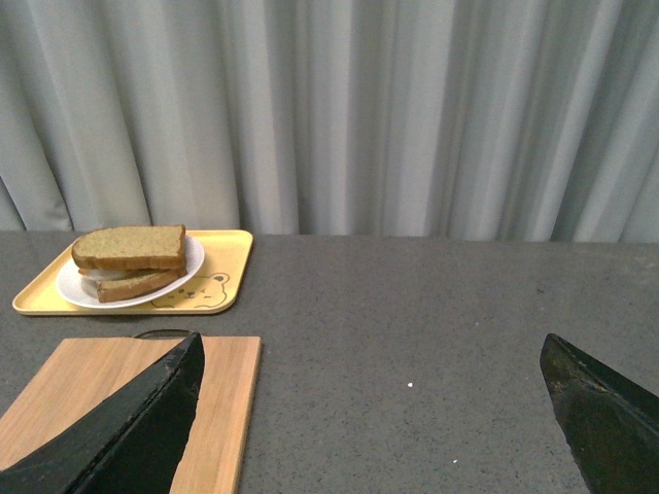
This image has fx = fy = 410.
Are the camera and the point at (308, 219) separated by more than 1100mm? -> no
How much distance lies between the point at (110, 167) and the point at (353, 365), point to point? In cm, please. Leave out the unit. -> 52.0
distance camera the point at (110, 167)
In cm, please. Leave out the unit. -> 67.7
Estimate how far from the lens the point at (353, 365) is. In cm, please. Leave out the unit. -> 46.9
